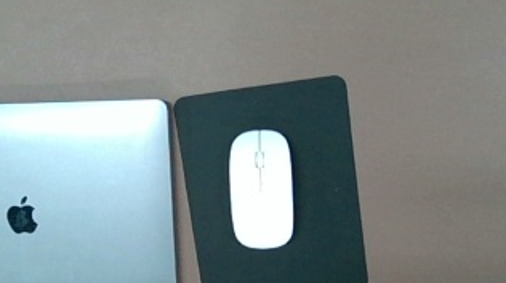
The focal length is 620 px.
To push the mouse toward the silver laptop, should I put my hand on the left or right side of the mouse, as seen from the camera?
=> right
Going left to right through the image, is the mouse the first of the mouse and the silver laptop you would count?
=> no
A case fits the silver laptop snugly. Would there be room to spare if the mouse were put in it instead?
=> yes
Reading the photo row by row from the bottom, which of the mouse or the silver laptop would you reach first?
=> the silver laptop
